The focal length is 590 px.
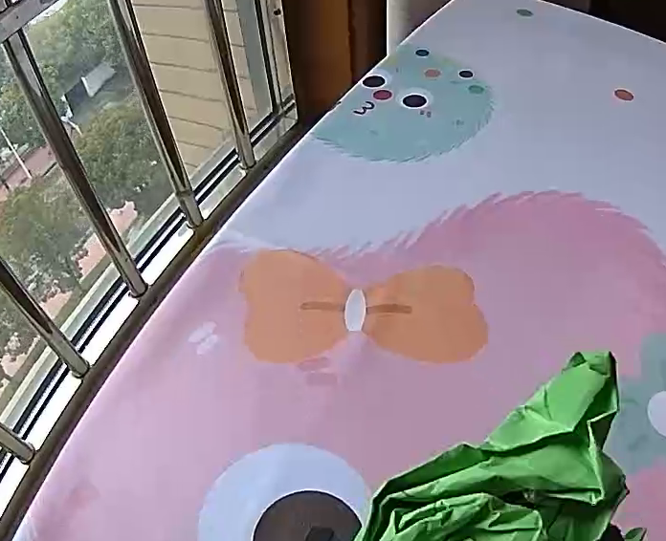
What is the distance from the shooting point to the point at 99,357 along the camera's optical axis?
645mm

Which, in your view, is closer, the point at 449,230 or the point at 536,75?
the point at 449,230

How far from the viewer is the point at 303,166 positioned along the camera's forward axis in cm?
31.1

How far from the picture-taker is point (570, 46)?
1.221ft

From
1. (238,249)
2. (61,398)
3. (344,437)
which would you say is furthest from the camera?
(61,398)

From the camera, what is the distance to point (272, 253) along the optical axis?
0.903 ft

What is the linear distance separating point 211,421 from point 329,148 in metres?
0.161

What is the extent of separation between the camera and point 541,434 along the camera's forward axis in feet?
0.310

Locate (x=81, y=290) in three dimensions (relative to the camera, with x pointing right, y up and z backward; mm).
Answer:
(-288, -10, -631)

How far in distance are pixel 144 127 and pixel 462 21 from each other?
1.212 ft

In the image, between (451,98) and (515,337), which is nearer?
(515,337)

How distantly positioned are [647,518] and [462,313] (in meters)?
0.112

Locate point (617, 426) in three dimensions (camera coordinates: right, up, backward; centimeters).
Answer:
(10.9, -5.8, -20.2)

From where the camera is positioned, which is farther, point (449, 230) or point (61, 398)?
point (61, 398)

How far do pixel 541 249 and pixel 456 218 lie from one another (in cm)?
4.3

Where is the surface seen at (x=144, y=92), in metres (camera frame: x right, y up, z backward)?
(-0.201, 0.192, -0.580)

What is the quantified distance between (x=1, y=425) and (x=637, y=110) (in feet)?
2.067

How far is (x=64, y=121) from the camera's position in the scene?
0.511 metres

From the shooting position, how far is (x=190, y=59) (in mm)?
651

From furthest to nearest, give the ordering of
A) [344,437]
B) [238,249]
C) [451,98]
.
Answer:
[451,98]
[238,249]
[344,437]

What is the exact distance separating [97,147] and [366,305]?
435mm

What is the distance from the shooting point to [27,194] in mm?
502

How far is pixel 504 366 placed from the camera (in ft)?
0.738
